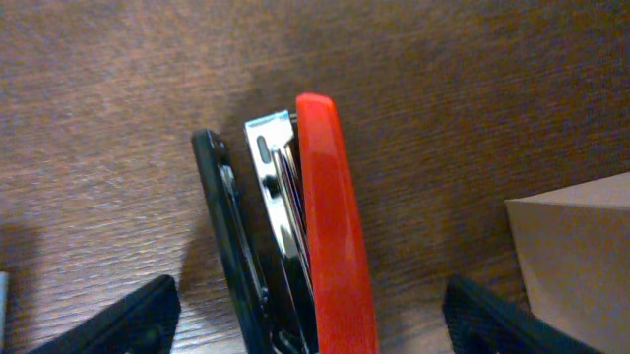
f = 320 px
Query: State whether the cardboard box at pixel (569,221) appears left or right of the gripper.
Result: right
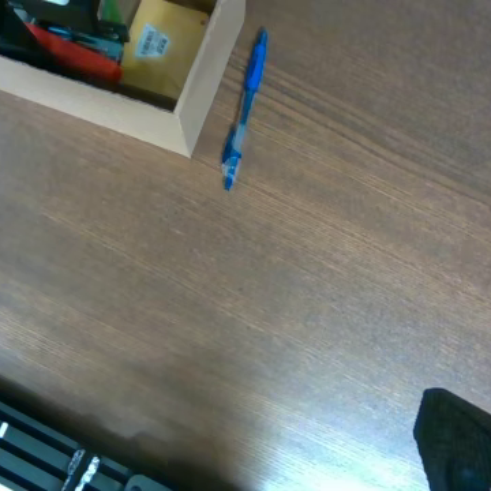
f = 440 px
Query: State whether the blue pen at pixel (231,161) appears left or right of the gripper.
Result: right
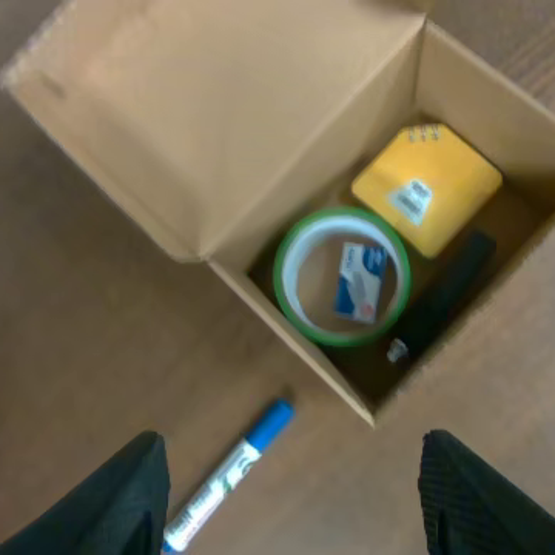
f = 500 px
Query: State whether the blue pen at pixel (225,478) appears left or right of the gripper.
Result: left
